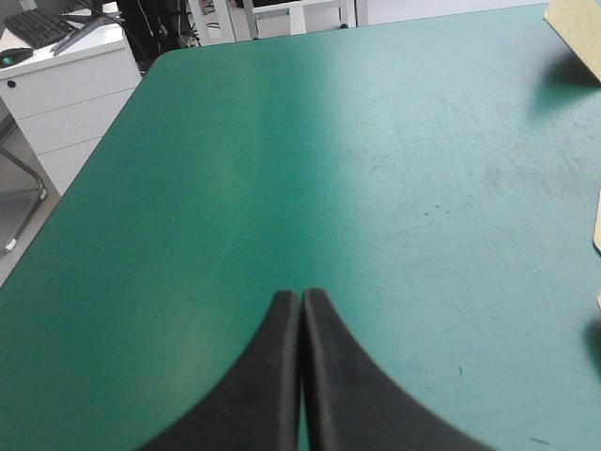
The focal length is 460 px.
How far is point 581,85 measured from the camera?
505mm

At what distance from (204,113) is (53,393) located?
0.37m

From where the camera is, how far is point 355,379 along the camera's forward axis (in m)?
0.08

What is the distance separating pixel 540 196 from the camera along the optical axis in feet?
1.27

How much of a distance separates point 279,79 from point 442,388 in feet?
1.52

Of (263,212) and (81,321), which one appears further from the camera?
(263,212)

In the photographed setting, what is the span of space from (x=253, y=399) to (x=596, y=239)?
35.5cm

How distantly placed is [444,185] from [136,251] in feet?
0.91

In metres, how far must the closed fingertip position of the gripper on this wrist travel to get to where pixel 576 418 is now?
0.22

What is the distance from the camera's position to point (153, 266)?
39.2cm

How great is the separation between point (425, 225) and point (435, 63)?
0.985ft

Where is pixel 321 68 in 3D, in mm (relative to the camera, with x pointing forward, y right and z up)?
(640, 34, 185)

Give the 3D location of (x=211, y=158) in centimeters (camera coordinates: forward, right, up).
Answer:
(50.7, -9.3, 4.8)

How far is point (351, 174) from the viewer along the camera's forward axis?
17.64 inches

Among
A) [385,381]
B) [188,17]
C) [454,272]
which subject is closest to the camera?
[385,381]

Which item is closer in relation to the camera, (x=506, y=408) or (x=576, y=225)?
(x=506, y=408)

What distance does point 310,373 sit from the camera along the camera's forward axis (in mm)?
90

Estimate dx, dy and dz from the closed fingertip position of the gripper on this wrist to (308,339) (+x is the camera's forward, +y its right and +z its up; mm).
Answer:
(-27, 1, 4)

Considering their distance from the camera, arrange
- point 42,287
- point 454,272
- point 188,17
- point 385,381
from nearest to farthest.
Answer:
point 385,381 < point 454,272 < point 42,287 < point 188,17

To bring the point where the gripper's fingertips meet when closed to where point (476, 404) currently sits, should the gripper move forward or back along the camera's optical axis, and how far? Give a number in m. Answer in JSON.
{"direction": "forward", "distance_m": 0.148}

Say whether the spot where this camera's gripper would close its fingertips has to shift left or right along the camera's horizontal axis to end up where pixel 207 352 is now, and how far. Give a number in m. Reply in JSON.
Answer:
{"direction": "left", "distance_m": 0.063}

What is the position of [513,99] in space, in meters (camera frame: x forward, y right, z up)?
(0.506, 0.233, 0.112)

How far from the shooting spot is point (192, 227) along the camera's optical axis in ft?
1.39

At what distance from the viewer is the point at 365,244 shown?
37.5 cm

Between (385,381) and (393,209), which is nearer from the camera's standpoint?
(385,381)

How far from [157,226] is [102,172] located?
13.3cm

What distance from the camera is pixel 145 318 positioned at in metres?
0.35
